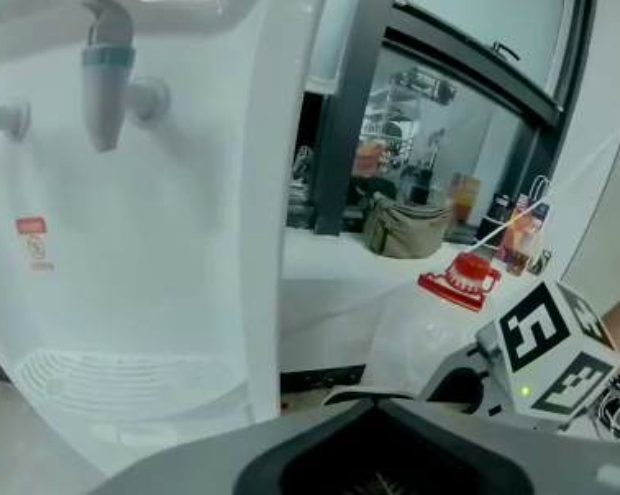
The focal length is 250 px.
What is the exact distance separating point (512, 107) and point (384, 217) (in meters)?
0.825

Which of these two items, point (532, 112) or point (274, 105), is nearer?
point (274, 105)

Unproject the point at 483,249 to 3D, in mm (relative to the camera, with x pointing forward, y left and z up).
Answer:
(700, -577, 5)

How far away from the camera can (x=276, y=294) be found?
0.542 ft

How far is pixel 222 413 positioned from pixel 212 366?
5.0 centimetres

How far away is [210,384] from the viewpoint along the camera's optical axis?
0.623ft

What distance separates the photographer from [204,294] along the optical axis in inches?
7.21

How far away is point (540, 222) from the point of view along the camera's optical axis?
64.2cm

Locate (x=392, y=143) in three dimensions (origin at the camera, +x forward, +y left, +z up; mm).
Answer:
(921, -312, 425)

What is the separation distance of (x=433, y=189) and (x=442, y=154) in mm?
171

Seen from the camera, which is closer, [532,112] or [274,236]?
[274,236]

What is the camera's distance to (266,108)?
0.121 m

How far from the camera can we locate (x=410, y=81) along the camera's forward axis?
2.527 feet

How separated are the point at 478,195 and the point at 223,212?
129.1cm

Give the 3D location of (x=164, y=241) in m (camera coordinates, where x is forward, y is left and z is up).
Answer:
(0.162, 0.097, 0.005)

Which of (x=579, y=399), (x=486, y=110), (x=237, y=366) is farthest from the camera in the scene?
(x=486, y=110)

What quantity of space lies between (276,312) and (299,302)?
367 mm

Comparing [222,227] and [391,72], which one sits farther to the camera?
[391,72]

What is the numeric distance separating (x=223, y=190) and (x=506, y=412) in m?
0.263

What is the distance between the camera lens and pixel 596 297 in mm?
525

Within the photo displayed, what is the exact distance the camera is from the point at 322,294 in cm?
53.3

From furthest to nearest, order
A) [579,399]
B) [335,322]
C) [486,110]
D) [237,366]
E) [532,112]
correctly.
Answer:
[486,110]
[532,112]
[335,322]
[237,366]
[579,399]

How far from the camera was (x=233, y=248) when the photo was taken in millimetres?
169
